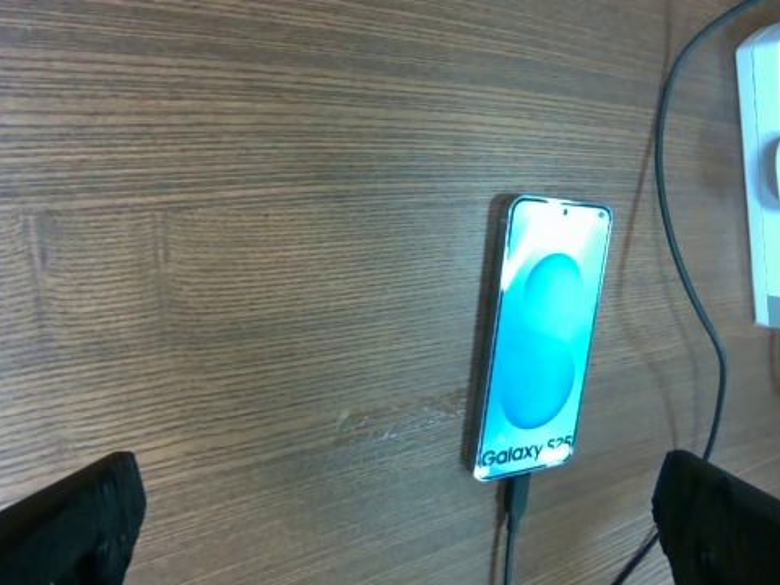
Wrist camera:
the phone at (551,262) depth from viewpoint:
26.3 centimetres.
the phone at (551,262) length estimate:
14.5 centimetres.
